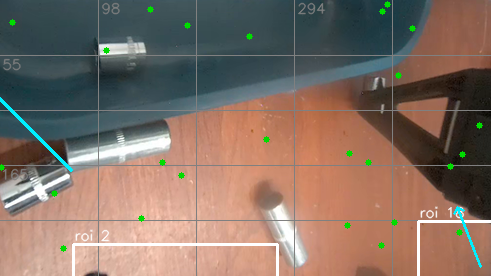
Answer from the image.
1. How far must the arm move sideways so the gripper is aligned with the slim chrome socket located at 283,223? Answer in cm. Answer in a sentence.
The left/right displacement of the slim chrome socket located at 283,223 relative to the tool tip is 3.0 centimetres to the right.
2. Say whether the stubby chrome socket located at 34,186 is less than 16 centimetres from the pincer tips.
yes
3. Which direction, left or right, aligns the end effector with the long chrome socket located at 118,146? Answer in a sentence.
In the photo, the long chrome socket located at 118,146 is found to the left of the gripper.
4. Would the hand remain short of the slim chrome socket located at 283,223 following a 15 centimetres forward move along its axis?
no
